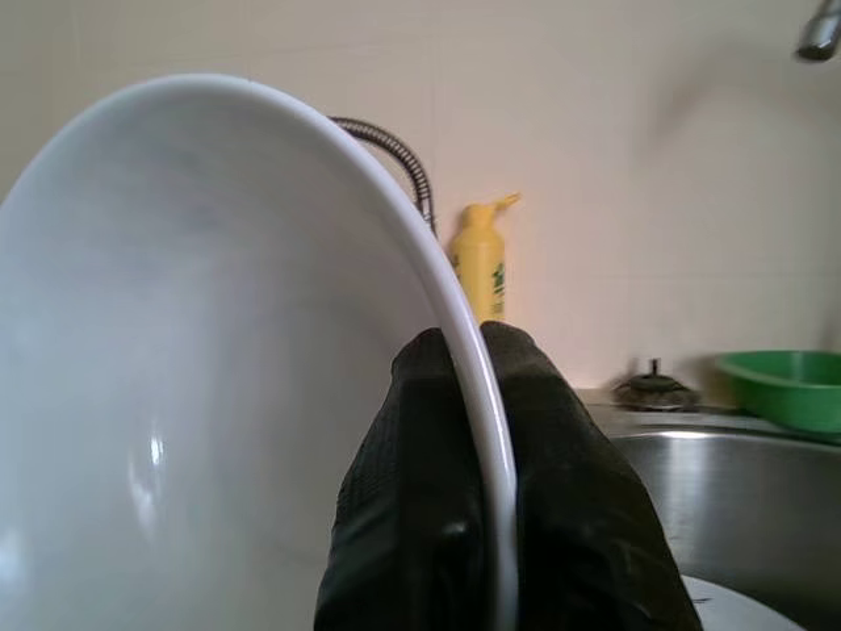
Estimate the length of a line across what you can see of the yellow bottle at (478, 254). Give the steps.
Physical span ~ 5.1 cm
Endpoints: (451, 251), (504, 258)
Span in the image = sqrt((504 - 451)**2 + (258 - 251)**2) = 53 px
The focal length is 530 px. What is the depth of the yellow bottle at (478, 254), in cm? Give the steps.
Depth = focal length * physical span / span in the image = 530 * 5.1 / 53 = 51.0 cm
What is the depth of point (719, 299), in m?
0.51
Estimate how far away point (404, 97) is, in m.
0.53
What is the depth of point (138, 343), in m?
0.14
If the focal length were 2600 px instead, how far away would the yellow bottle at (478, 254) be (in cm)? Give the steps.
Depth = focal length * physical span / span in the image = 2600 * 5.1 / 53 = 250.2 cm
